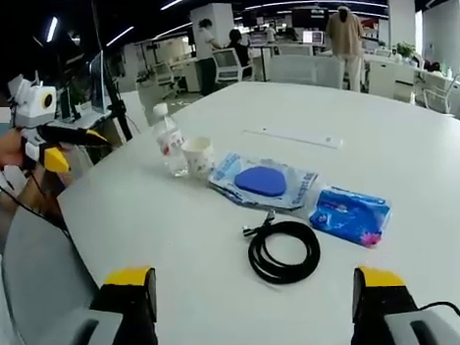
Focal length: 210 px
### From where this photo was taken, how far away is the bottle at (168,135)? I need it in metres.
~0.423 m

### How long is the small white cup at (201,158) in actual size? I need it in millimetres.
~101 mm

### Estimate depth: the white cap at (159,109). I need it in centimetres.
~39.9 cm

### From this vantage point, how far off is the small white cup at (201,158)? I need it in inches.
~16.7 in

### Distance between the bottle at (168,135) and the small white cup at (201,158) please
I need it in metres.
~0.094 m

